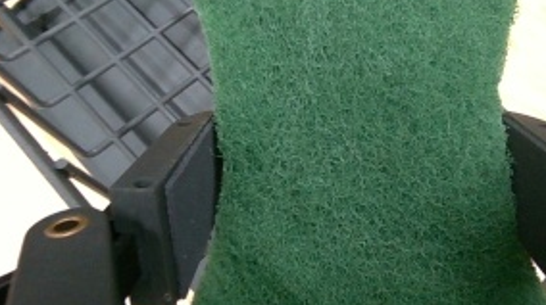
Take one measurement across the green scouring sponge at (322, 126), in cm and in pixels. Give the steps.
True size ≈ 5.9 cm
Endpoints: (217, 130), (500, 121)
Apparent size = √((500 − 217)² + (130 − 121)²) = 283 px
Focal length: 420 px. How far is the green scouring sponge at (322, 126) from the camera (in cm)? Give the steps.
Depth = focal length × true size / apparent size = 420 × 5.9 / 283 = 8.8 cm
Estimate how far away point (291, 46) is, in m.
0.08
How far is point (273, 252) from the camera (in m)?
0.09
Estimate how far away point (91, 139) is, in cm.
19.9
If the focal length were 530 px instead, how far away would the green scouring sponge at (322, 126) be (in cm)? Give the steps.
Depth = focal length × true size / apparent size = 530 × 5.9 / 283 = 11.0 cm
